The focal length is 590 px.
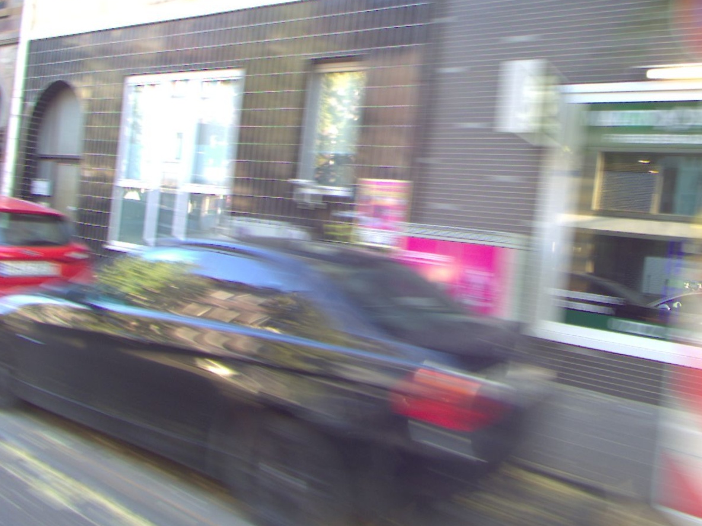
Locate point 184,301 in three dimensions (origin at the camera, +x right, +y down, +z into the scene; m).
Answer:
(-0.95, 0.22, 3.57)

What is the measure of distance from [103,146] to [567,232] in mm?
8787

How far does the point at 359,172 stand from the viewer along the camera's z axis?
7.84m

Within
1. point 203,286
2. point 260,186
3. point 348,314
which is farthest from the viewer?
point 260,186

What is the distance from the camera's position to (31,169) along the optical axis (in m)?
13.4

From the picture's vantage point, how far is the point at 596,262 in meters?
12.9

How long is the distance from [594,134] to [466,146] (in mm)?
1517

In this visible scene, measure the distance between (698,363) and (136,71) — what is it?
1003 centimetres

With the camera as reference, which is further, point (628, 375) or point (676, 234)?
point (676, 234)

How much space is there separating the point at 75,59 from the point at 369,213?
25.9 feet

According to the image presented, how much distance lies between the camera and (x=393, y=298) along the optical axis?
3.69m

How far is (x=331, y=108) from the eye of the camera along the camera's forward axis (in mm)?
8572

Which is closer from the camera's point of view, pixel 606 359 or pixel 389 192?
pixel 606 359

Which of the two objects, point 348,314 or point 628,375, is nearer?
point 348,314

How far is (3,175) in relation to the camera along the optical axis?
1375 centimetres

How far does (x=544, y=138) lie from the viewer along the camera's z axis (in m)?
6.19

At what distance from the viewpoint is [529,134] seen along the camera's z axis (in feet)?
18.8

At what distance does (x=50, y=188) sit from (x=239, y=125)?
599 centimetres

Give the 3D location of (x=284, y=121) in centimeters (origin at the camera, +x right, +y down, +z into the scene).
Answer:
(-94, -198, 867)

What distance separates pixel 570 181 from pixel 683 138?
1196 millimetres

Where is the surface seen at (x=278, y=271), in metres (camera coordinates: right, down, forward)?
(-0.38, 0.04, 3.28)

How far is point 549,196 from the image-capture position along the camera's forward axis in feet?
20.3

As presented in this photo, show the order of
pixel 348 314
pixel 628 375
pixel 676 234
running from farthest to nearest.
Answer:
pixel 676 234
pixel 628 375
pixel 348 314
